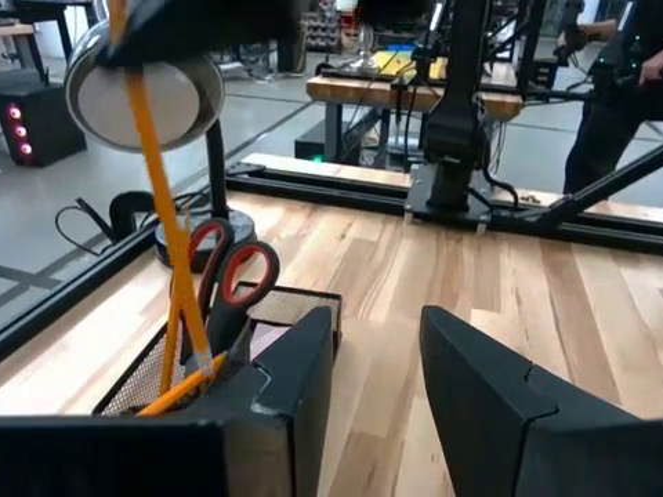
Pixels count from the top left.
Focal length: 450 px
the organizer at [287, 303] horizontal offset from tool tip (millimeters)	left: 66
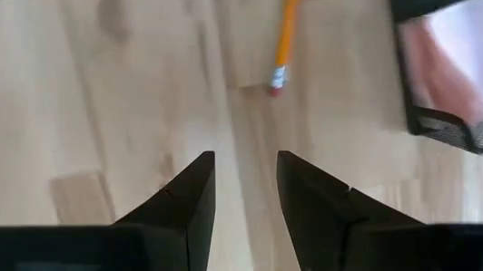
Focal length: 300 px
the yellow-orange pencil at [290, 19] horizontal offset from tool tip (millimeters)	right: 33
